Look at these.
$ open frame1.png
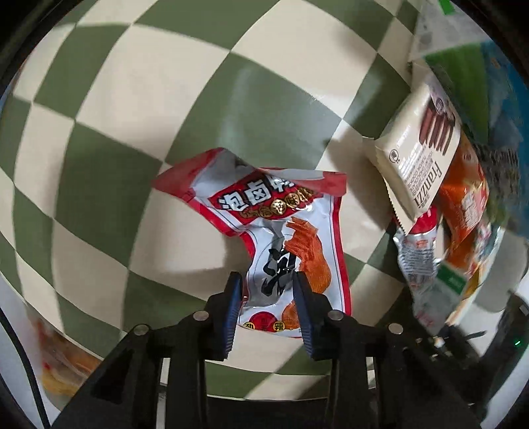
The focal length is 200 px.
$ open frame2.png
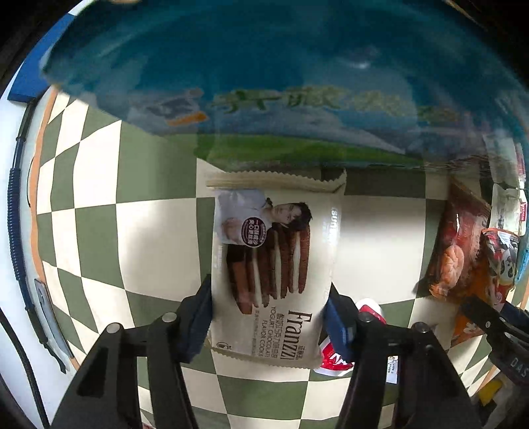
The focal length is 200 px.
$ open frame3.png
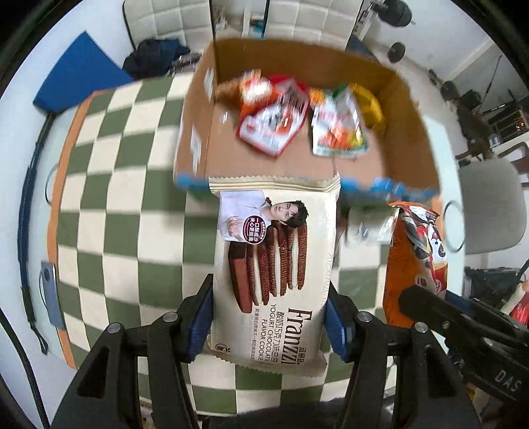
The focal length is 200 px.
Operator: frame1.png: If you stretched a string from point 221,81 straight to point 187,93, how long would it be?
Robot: ~1.9 cm
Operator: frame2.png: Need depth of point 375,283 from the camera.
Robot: ~11.3 cm
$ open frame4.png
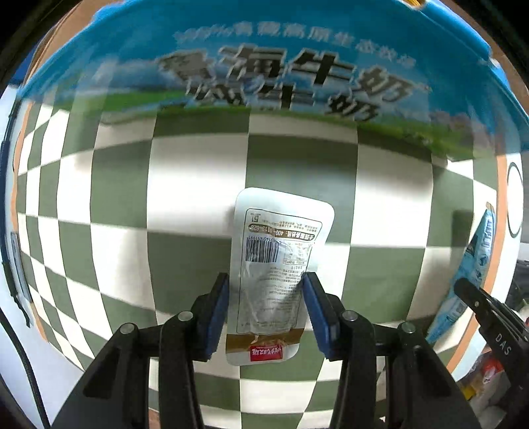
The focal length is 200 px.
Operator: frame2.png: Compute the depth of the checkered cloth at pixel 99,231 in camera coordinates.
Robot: ~13.4 cm
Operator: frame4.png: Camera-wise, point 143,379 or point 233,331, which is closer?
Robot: Point 143,379
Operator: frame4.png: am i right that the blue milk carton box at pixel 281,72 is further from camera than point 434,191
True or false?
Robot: False
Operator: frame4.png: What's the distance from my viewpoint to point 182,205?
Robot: ~11.5 cm
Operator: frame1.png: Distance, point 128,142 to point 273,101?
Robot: ~7.9 cm
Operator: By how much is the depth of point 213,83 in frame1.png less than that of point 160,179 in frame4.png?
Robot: 2.9 cm
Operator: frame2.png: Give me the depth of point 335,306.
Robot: ~8.4 cm
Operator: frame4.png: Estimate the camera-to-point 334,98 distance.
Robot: ~7.6 cm
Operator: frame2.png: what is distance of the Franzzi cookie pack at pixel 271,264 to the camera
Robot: ~9.4 cm
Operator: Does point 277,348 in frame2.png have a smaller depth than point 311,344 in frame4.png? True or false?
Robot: True
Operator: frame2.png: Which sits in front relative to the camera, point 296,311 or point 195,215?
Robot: Point 296,311
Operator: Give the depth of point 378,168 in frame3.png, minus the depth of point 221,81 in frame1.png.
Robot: 22.2 cm
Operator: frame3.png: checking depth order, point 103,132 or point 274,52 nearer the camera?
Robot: Point 274,52
